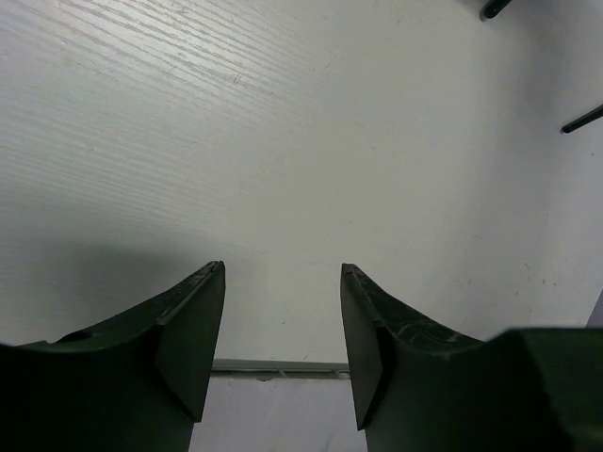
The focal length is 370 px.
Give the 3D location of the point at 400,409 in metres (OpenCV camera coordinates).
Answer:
(0.018, 0.031, 0.063)

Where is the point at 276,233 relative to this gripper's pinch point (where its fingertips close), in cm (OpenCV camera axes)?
(-0.8, -1.4, 13.5)

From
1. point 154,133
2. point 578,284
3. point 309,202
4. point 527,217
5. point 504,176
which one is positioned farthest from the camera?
point 578,284

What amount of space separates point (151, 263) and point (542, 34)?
16.25 inches

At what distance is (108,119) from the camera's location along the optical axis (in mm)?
213

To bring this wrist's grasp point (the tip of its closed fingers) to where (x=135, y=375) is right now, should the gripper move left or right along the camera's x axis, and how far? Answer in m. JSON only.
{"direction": "left", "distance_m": 0.024}

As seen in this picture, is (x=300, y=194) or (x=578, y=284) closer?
(x=300, y=194)

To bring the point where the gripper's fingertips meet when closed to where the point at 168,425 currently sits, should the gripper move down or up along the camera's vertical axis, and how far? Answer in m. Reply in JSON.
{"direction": "down", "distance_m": 0.029}

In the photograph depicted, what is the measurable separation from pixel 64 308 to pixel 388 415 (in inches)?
8.99

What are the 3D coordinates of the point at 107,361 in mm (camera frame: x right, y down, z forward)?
(-30, 21, 58)

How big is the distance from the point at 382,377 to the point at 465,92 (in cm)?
32.7

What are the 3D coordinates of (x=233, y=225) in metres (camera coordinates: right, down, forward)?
(-0.044, -0.003, 0.266)

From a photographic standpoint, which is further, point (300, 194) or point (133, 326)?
point (300, 194)

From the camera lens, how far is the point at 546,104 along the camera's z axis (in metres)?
0.387

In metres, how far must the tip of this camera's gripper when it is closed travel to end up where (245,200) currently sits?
0.125

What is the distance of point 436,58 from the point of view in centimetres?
30.6

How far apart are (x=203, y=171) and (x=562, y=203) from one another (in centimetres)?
44.4

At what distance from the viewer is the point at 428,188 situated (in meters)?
0.343

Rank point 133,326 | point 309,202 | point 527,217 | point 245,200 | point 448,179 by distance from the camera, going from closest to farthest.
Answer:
point 133,326, point 245,200, point 309,202, point 448,179, point 527,217

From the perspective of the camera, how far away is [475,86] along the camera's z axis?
335 mm

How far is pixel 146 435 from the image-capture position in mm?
77

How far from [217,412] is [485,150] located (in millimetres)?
347

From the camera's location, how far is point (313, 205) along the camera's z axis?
29.2 cm

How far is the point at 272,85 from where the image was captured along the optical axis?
0.251 m

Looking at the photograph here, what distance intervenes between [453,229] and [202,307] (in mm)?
324

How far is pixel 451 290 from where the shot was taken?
40.0 centimetres

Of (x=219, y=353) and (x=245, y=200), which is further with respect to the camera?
(x=219, y=353)
